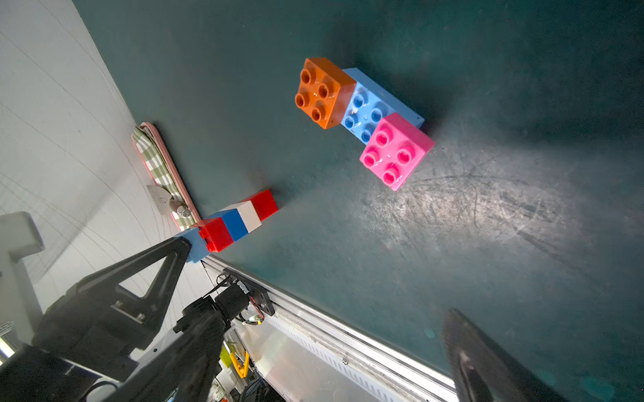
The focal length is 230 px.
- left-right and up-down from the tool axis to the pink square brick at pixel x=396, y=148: Right: 4.2 cm, up: 5.2 cm.
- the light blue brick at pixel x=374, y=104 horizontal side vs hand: Right.
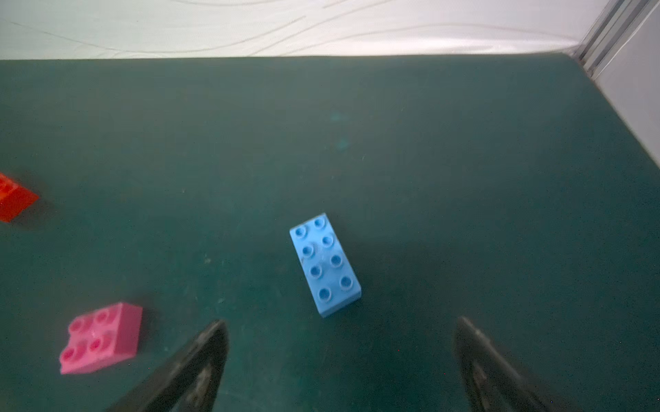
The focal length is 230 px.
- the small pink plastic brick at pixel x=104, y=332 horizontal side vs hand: Left.
